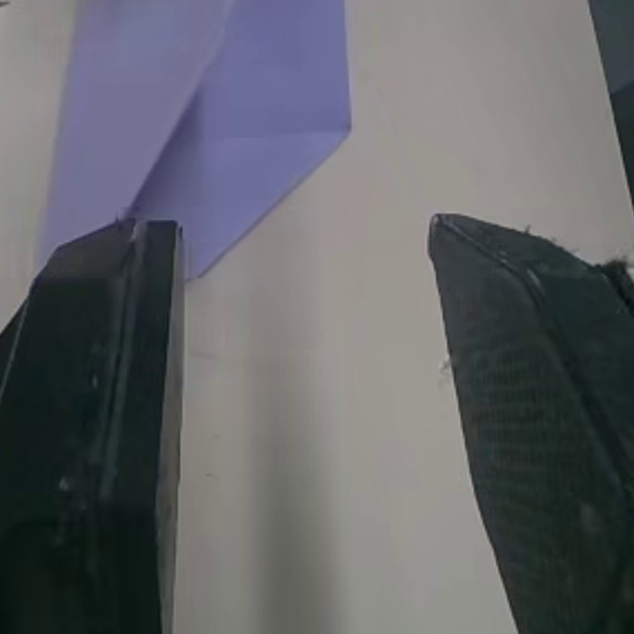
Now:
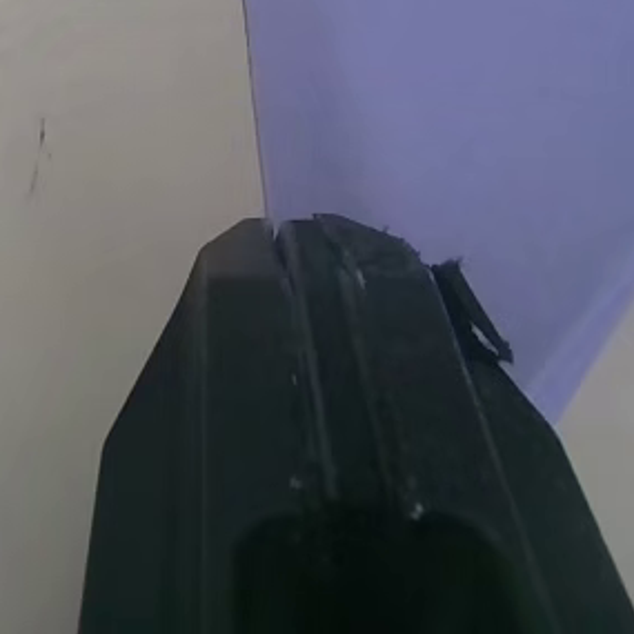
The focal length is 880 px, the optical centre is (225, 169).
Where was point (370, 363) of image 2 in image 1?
on the gripper
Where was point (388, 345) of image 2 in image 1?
on the gripper
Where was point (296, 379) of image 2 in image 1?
on the gripper
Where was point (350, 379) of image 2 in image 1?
on the gripper
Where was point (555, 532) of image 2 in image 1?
on the gripper
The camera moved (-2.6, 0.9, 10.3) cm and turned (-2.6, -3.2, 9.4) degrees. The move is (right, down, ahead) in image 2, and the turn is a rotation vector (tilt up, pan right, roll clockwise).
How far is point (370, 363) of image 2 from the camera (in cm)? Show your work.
In image 1: it moves with the camera, so can't triangulate
Depth by eye ≈ 6.3 cm
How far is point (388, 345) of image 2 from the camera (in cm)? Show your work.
In image 1: it moves with the camera, so can't triangulate
Depth by eye ≈ 6.4 cm
